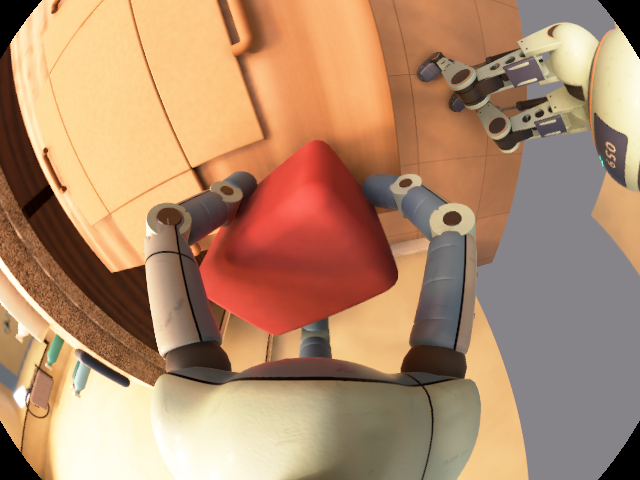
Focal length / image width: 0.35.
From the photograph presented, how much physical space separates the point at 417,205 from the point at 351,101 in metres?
0.081

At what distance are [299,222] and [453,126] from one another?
1.091 metres

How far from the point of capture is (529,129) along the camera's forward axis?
1.199 feet

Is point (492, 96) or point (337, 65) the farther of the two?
point (492, 96)

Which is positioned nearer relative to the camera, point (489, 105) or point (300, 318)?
point (300, 318)

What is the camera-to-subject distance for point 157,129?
4.45 inches

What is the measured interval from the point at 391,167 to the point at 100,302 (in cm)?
80.1

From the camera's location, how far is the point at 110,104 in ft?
0.298

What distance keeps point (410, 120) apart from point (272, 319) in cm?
98.6

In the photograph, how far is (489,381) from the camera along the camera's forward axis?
56.7 cm

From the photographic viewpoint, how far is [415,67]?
25.46 inches

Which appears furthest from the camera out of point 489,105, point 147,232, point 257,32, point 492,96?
point 492,96

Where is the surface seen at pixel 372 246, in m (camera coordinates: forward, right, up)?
(0.075, 0.018, -0.002)

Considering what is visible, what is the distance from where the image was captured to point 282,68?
0.336 feet

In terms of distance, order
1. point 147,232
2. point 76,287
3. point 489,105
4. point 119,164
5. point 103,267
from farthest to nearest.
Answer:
point 489,105 > point 103,267 > point 76,287 > point 119,164 > point 147,232

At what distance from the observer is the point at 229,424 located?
2.1cm

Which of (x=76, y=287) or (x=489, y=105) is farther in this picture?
(x=489, y=105)

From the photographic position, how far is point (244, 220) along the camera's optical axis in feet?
0.280

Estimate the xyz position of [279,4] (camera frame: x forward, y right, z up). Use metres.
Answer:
(0.074, -0.023, 0.135)

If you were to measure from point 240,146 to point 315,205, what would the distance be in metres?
0.099

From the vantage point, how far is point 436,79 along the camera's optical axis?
66.8 centimetres

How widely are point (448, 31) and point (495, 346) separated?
4.416 ft

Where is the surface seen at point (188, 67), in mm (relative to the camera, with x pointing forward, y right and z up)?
(90, -82, 107)
